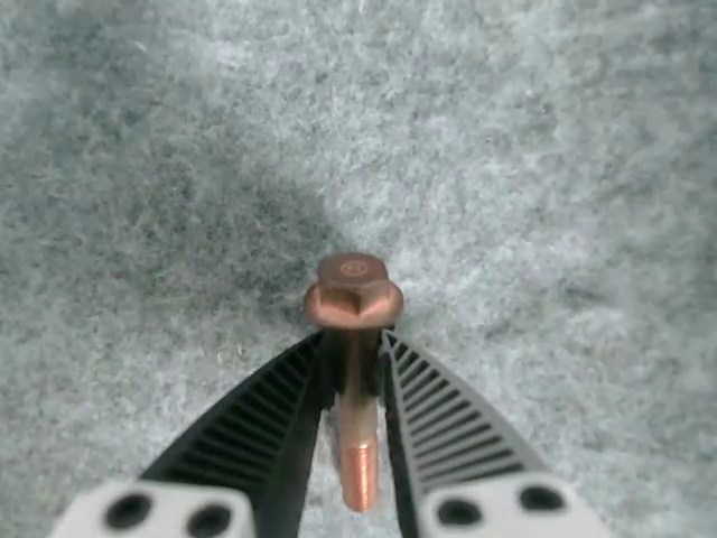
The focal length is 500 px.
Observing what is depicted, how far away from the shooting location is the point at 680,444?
0.425ft

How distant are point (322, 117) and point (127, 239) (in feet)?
0.20

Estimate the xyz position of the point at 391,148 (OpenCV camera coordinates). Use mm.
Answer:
(8, -30, 125)

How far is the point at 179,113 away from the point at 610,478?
0.479ft

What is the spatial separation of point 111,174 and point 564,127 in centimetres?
11.5

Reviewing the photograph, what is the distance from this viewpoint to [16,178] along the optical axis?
13.7 cm

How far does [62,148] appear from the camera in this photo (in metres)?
0.14

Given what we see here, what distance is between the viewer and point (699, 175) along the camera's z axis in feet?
0.39

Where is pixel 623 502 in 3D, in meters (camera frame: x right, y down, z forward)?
(0.070, 0.061, 0.133)

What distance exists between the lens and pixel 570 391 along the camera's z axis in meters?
0.13

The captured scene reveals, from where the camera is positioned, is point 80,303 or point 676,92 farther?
point 80,303

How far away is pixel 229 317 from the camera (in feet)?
0.45

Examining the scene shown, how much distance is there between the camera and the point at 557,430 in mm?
133

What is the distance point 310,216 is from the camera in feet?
0.43

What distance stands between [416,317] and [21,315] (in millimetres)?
112

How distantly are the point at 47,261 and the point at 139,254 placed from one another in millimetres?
27

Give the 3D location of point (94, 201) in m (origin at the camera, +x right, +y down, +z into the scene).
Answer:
(-0.071, -0.018, 0.136)

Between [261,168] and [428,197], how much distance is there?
1.70 inches

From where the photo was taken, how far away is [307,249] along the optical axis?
13.2 centimetres
